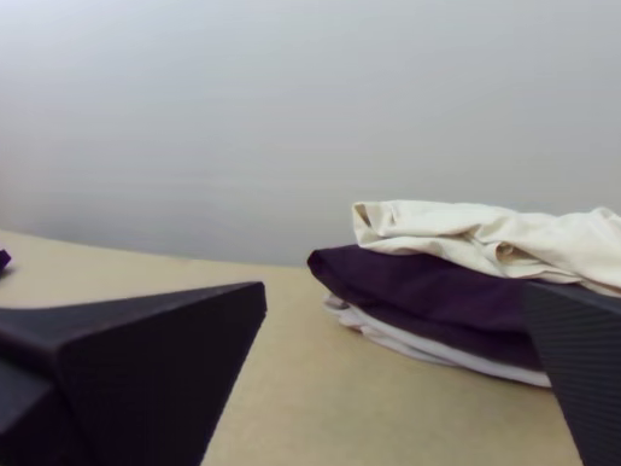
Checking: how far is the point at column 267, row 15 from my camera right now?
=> about 25 inches
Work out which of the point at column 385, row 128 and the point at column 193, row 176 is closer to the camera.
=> the point at column 385, row 128
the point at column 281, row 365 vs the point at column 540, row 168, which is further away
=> the point at column 540, row 168
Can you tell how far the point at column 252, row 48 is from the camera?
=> about 26 inches
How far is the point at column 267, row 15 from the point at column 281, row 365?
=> about 22 inches
